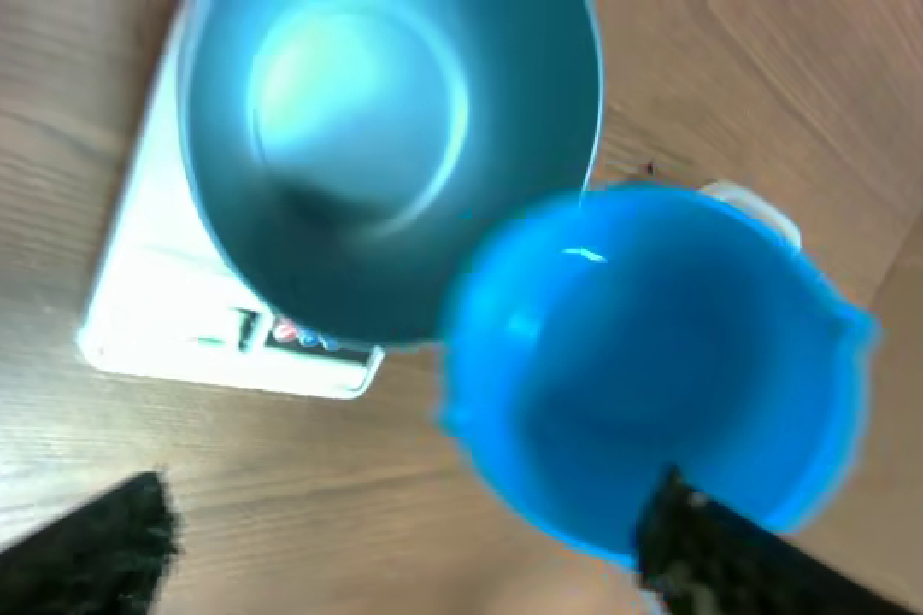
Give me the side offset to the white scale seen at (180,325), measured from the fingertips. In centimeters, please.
Best guess: 11.2 cm to the left.
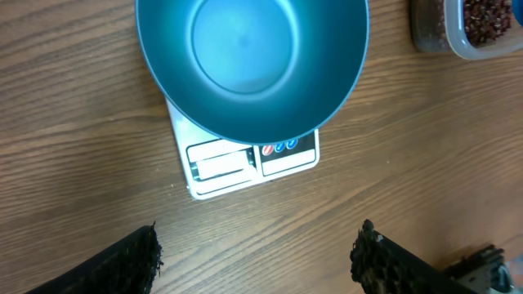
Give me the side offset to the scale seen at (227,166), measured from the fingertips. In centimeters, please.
Best guess: 3.6 cm to the left.
